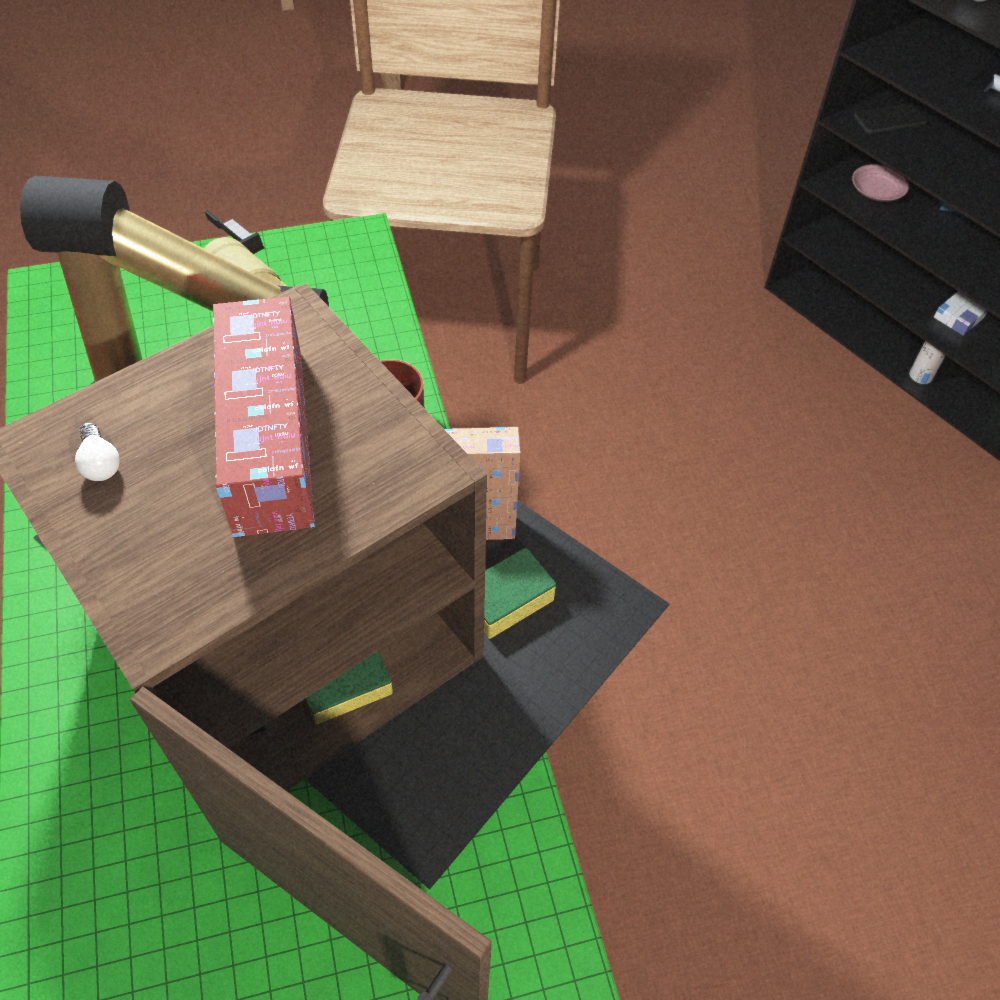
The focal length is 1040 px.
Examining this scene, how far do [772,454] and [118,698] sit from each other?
154.3cm

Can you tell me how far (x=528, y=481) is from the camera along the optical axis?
222.5 centimetres

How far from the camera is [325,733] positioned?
1.151m

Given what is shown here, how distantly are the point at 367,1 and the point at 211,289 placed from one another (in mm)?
1259

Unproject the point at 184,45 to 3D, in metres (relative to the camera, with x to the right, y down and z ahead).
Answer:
(-0.955, -1.376, 3.141)

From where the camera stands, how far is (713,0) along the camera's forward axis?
131.97 inches

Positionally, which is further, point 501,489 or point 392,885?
point 501,489

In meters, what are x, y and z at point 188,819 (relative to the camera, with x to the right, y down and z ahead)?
(-0.333, 0.341, 1.109)

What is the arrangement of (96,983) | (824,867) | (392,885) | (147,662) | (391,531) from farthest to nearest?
1. (824,867)
2. (96,983)
3. (391,531)
4. (147,662)
5. (392,885)

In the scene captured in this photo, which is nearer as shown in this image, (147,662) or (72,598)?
(147,662)

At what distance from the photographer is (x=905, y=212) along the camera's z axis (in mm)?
2268

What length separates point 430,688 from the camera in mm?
1188

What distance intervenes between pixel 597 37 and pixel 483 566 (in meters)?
2.648

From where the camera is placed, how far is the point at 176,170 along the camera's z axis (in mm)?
2800

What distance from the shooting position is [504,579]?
123.9 centimetres

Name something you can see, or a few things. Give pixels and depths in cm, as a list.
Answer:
- bulb (96, 455): 89.0 cm
- box (260, 418): 86.4 cm

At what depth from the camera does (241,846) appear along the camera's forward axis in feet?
3.344

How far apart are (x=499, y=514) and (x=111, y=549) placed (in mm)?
515
